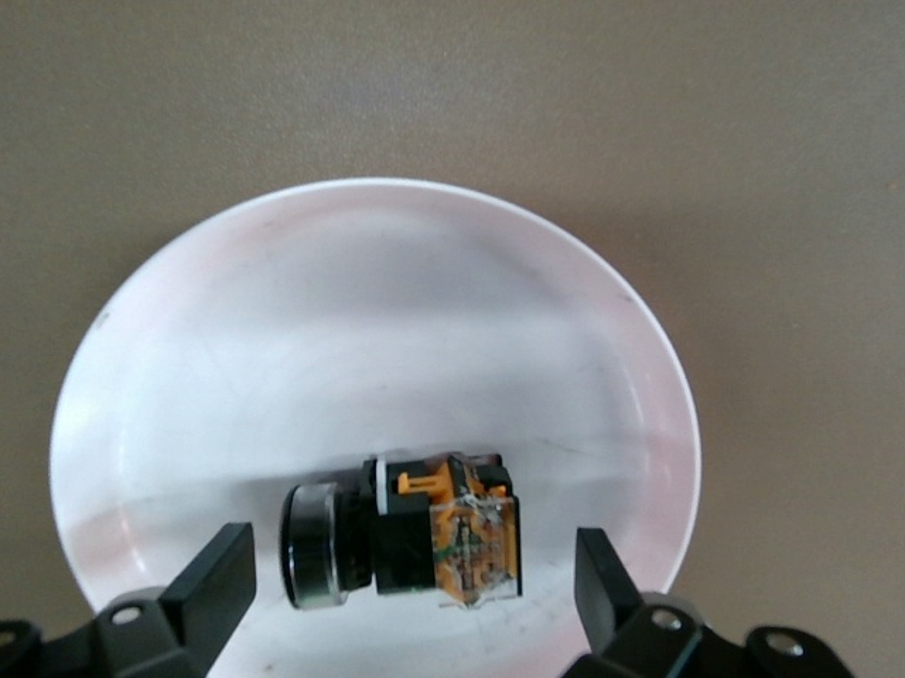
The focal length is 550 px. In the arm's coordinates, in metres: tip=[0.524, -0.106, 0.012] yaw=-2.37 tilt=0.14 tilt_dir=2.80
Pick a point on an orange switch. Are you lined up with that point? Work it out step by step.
Orange switch: at (403, 541)
Where the gripper would land: (420, 540)
Offset right in the picture: about -0.004 m
Offset up in the picture: about 0.009 m
Picture right, in the arm's axes = (cos(yaw), sin(yaw)) = (cos(-2.37), sin(-2.37)) = (-0.717, -0.697)
Picture up, in the arm's axes = (-sin(yaw), cos(yaw)) = (0.697, -0.717)
Move = offset right * picture right + offset up * picture up = -0.004 * (-0.717, -0.697) + 0.009 * (0.697, -0.717) = (0.009, -0.004) m
Target = tip + move = (0.524, -0.106) + (0.009, -0.004) = (0.533, -0.110) m
Length of the move = sqrt(0.009^2 + (-0.004)^2) = 0.010 m
Lined up (within 0.02 m)? 0.010 < 0.02, so yes
